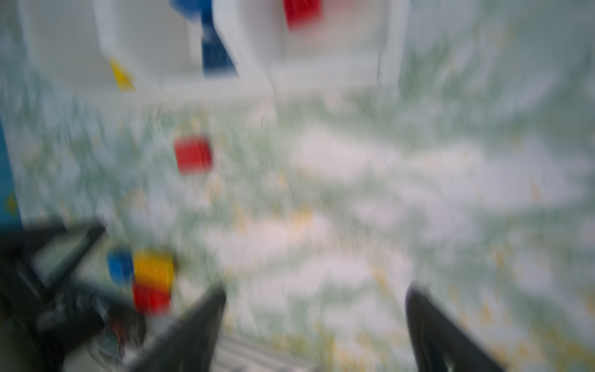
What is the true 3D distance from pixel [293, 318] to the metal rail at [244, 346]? 9.4 centimeters
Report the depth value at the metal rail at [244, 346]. 28.9 centimeters
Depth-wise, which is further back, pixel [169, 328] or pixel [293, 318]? Pixel [169, 328]
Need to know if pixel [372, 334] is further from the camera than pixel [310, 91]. Yes
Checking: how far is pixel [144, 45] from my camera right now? 19.6 centimeters
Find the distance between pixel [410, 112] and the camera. 19.1 centimeters
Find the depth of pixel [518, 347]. 19.6 centimeters
